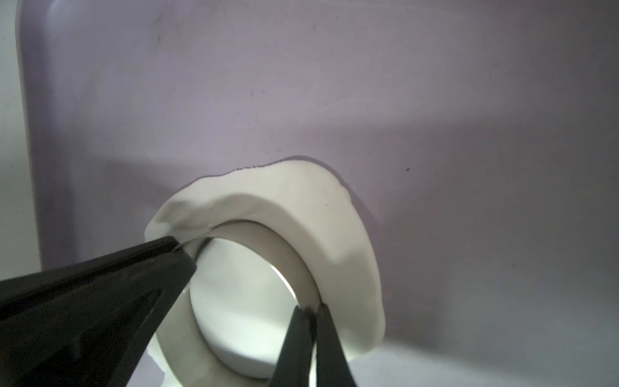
Range to the dough at pixel [301, 201] in centimeters? Use a full sentence.

The image puts the dough at pixel [301, 201] at a depth of 9.1 cm.

Tell me which of the spot at pixel [186, 132] and the spot at pixel [105, 246] is more distant from the lens. Use a full sentence.

From the camera's viewpoint, the farther of the spot at pixel [186, 132] and the spot at pixel [105, 246] is the spot at pixel [105, 246].

Guess how far the spot at pixel [433, 106] is from the lens. [centimeters] Use a full sentence.

The spot at pixel [433, 106] is at a depth of 7.8 cm.

What depth would a depth sensor at the camera report for the spot at pixel [201, 285] in centimeters? Use a full sentence.

In this image, the depth of the spot at pixel [201, 285] is roughly 11.1 cm.

How distant is the dough at pixel [301, 201] from the spot at pixel [216, 238] in centimeters? Use a full sentence.

The distance separating the spot at pixel [216, 238] and the dough at pixel [301, 201] is roughly 4.7 cm.

Does the spot at pixel [411, 229] appear closer to the camera than the spot at pixel [100, 36] in this picture?

Yep

